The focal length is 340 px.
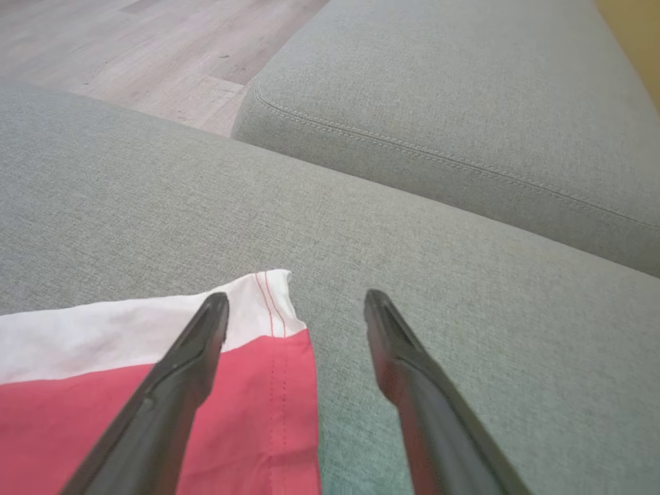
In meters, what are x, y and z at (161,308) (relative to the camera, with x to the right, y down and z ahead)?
(-0.083, 0.030, 0.157)

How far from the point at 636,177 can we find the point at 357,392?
0.406 metres

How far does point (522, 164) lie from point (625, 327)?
210mm

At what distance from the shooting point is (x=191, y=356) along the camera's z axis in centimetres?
7.5

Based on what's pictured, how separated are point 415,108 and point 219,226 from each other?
0.289 metres

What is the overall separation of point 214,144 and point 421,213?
17.3 cm

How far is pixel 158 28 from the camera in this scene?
4.421 ft

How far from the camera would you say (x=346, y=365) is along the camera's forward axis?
16.1 cm

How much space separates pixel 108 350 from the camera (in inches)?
5.36

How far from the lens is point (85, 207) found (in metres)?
0.205

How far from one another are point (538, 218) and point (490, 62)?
0.228 metres

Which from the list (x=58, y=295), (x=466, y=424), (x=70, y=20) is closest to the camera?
(x=466, y=424)

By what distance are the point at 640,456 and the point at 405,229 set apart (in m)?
0.166

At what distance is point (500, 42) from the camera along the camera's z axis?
1.697 feet

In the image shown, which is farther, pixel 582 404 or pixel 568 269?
pixel 568 269

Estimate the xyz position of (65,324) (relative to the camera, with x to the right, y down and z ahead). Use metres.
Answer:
(-0.122, 0.035, 0.141)

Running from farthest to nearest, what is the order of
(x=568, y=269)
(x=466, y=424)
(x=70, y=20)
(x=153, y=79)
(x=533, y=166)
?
(x=70, y=20) > (x=153, y=79) > (x=533, y=166) > (x=568, y=269) > (x=466, y=424)

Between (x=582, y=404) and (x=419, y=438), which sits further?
(x=582, y=404)

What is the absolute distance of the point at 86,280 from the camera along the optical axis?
0.169 meters

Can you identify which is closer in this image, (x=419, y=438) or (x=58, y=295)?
(x=419, y=438)

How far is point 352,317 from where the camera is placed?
0.592 feet

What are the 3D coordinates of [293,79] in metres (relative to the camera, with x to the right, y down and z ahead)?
(-0.047, -0.210, 0.436)

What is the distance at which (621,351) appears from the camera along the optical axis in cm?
20.0
